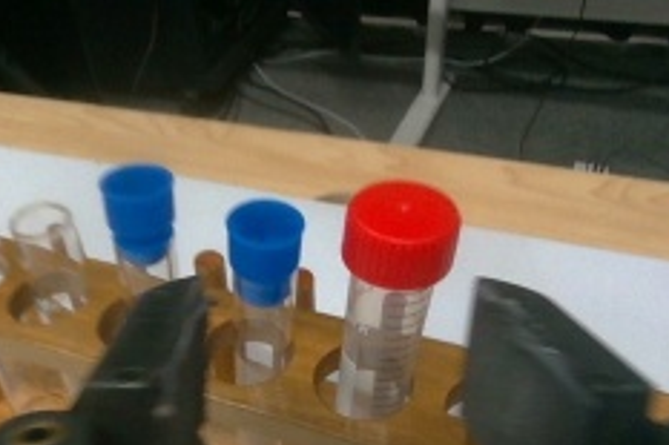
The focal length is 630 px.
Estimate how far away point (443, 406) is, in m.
0.137
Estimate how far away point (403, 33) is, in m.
2.011
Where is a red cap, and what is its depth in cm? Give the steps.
Pixel: (403, 216)
Edge pixels: (345, 225), (455, 244)
Span in pixels = √((455 − 345)² + (244 − 225)²) = 112 px
Actual span ≈ 2.0 cm
Distance from the camera = focal length × actual span ÷ span in pixels = 630 × 2.0 ÷ 112 = 11.2 cm
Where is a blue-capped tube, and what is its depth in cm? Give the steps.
Pixel: (139, 185)
Edge pixels: (114, 230), (171, 228)
Span in pixels = √((171 − 114)² + (230 − 228)²) = 57 px
Actual span ≈ 1.3 cm
Distance from the camera = focal length × actual span ÷ span in pixels = 630 × 1.3 ÷ 57 = 14.4 cm
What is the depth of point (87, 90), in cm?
156.7
